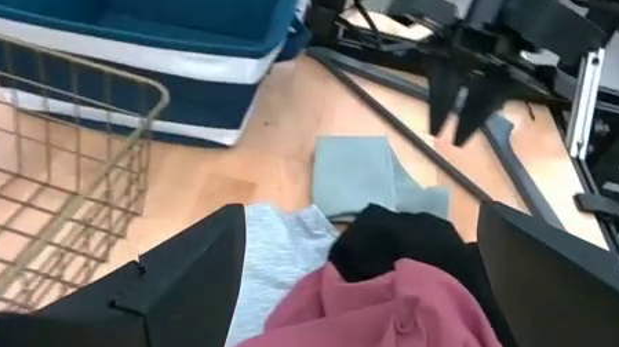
The left-right offset of the maroon cloth at column 394, row 328 with respect to the end effector is three centimetres to the right.
Along the tool axis, the grey cloth at column 361, row 178 sits beyond the tool tip by thirty-one centimetres.
In the wrist camera view, aligning the jaws with the black cloth at column 386, row 237 takes a move of four centimetres to the right and twelve centimetres down.
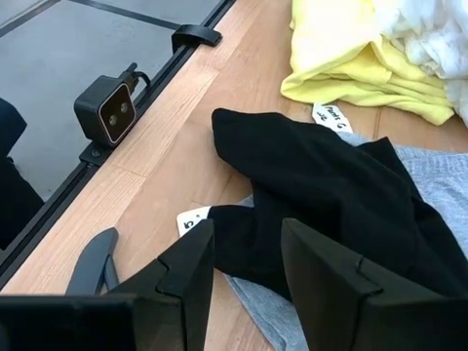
The left-right offset of the white cloth at column 460, row 37 with respect to the end effector is twenty-two centimetres to the right.
Along the tool axis, the light grey cloth at column 443, row 171 sits beyond the tool tip by eighteen centimetres.
In the wrist camera view, aligning the jaws with the yellow cloth at column 352, row 68 takes a move of thirteen centimetres to the right and five centimetres up.
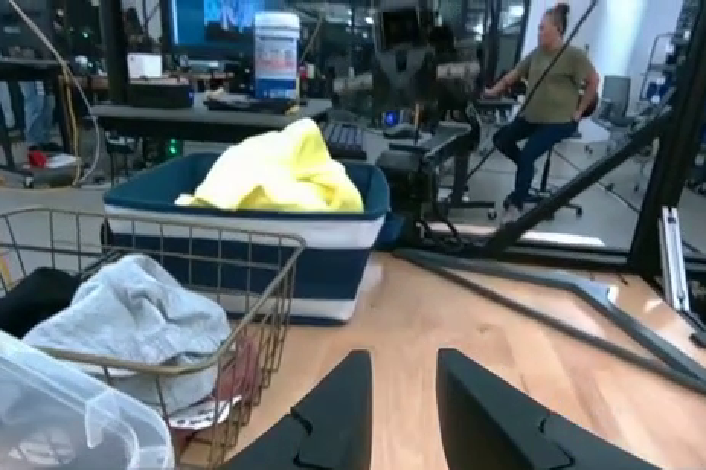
The left-right offset of the light grey cloth at column 134, row 319 with respect to the end effector is seventeen centimetres to the left.
Along the tool axis, the light grey cloth at column 134, row 319 sits beyond the tool tip by twenty-two centimetres.
